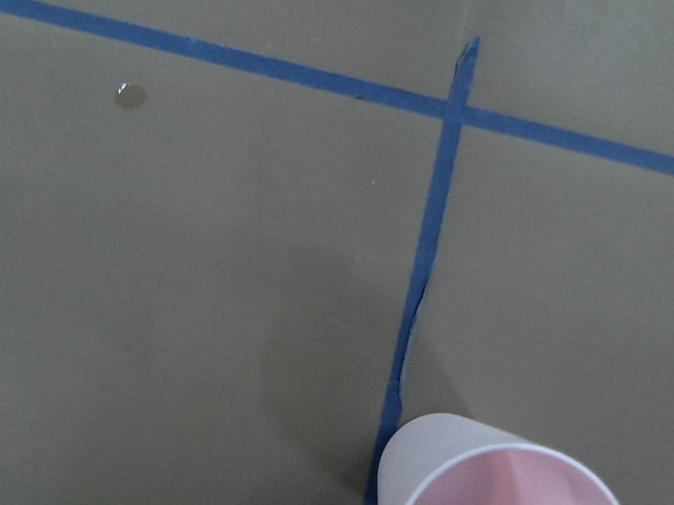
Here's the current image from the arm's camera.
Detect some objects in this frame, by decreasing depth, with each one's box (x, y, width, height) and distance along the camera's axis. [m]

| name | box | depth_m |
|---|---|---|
| blue tape | [464, 107, 210, 69] | 0.242 |
| blue tape | [363, 38, 116, 467] | 0.242 |
| blue tape | [0, 0, 445, 118] | 0.237 |

